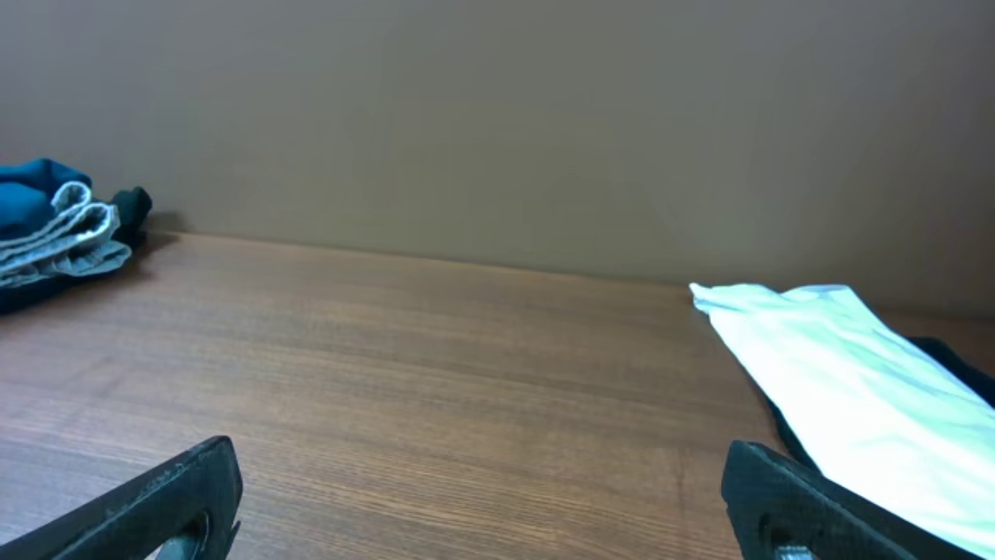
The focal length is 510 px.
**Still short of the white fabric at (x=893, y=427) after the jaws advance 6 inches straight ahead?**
yes

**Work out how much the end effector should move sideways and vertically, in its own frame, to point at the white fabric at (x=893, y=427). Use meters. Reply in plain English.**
In the end effector's frame, pointing the fingers straight at the white fabric at (x=893, y=427) calls for a shift of 0.287 meters to the right and 0.175 meters down.

